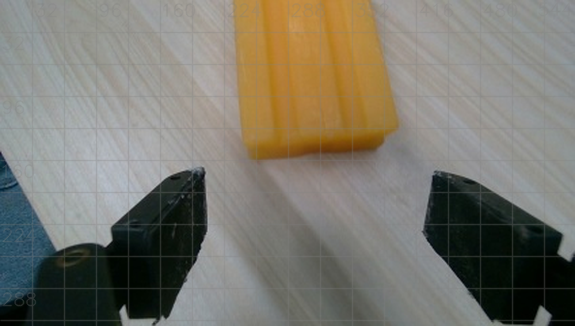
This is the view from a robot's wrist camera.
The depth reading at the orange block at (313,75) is 143 millimetres.
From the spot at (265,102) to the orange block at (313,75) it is 28 millimetres.
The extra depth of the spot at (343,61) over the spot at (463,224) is 68 millimetres.
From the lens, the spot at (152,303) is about 66 millimetres away.
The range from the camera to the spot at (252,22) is 149 millimetres.
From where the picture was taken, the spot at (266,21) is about 150 millimetres away.
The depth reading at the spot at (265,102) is 138 millimetres.
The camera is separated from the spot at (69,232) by 150 millimetres.
